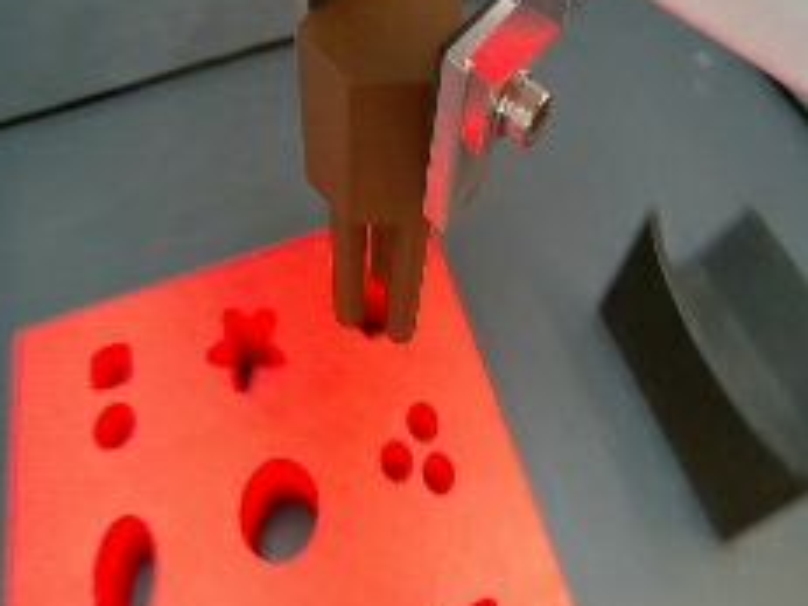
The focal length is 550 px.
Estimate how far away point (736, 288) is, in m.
0.346
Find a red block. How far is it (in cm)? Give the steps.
Location: (155, 429)
Edges: (12, 460), (515, 460)
Size in the image = 515 - 12 = 503 px
Actual size ≈ 23.8 cm
Distance = focal length * actual size / size in the image = 550 * 23.8 / 503 = 26.0 cm
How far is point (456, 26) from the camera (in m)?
0.134
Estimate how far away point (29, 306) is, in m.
0.350
